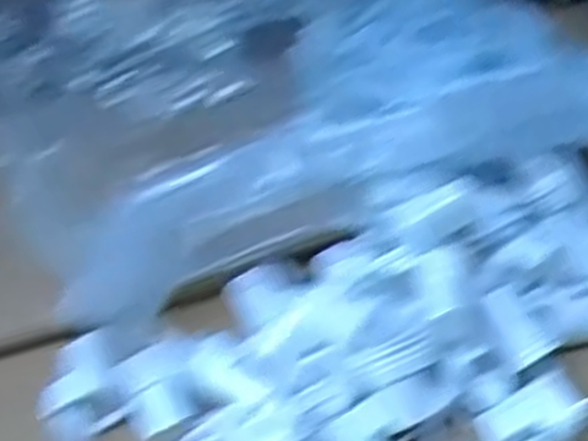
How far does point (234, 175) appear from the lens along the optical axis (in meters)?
0.453

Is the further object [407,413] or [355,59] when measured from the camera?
[355,59]

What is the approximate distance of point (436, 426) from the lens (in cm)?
43.0

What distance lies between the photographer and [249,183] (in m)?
0.456

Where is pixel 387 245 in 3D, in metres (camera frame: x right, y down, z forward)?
(0.052, 0.014, 0.483)

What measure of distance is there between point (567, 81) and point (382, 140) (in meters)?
0.117

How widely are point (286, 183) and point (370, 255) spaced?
0.065 m

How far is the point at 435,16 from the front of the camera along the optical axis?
0.531 meters

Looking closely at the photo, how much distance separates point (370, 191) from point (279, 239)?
0.180 ft

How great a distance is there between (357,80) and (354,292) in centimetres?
14.7

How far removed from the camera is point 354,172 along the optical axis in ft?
1.526

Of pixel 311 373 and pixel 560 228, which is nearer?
pixel 311 373

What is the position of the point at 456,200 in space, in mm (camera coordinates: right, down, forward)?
(88, -11, 470)

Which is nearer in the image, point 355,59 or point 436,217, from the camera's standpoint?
point 436,217

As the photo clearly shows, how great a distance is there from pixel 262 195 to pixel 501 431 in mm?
171

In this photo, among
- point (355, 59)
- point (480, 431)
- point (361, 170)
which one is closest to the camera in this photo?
point (480, 431)

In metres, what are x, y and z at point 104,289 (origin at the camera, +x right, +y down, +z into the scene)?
(-0.093, 0.035, 0.446)

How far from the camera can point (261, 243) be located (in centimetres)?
47.1

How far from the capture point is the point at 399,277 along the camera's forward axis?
1.451 feet

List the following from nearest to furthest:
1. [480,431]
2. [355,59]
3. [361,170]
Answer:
[480,431]
[361,170]
[355,59]

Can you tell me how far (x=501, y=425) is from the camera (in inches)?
16.52

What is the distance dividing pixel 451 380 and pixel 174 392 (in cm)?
13.8

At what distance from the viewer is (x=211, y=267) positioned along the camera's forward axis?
46.4 cm
